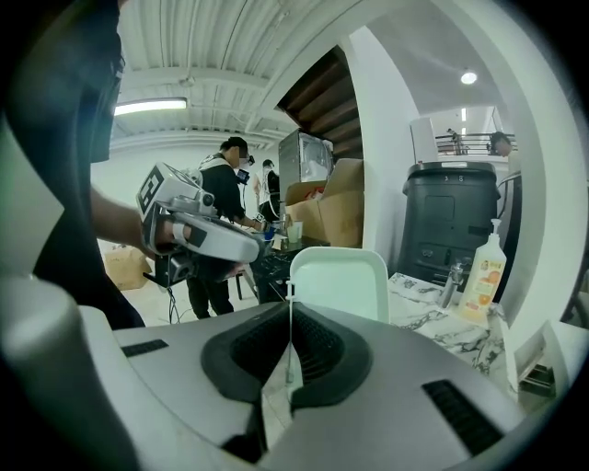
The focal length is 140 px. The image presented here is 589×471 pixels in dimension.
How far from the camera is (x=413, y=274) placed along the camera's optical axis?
0.659m

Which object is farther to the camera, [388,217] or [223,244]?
[388,217]

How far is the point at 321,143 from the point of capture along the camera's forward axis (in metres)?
1.551

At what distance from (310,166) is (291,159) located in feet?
0.817

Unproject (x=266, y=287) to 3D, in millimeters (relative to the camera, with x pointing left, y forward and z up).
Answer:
(142, 673, -273)

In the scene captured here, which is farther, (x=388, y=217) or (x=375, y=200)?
(x=388, y=217)

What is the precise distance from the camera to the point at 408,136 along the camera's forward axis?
3.680ft

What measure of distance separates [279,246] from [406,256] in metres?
0.779

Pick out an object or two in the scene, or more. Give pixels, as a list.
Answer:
- faucet [450,280]
- pale green soap dish [338,281]

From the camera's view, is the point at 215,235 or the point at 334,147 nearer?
the point at 215,235

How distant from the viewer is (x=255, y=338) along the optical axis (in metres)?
0.064

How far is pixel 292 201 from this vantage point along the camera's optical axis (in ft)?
3.970

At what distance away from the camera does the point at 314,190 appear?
1179 mm

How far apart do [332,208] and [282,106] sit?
2.035m

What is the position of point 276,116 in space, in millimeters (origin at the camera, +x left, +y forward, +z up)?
(287, 1847, 1900)

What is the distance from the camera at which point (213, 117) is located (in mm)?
1893

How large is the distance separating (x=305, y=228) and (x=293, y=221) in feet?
0.602

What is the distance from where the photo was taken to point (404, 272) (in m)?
0.722
